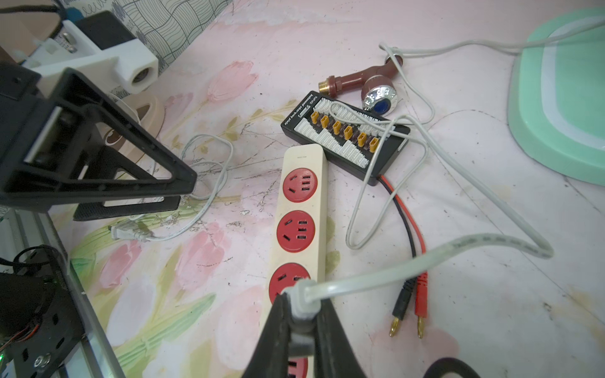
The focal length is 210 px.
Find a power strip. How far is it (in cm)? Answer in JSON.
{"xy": [297, 261], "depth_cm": 18.1}
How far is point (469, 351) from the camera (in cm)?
14.8
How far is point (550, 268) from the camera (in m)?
0.15
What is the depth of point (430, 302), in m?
0.17
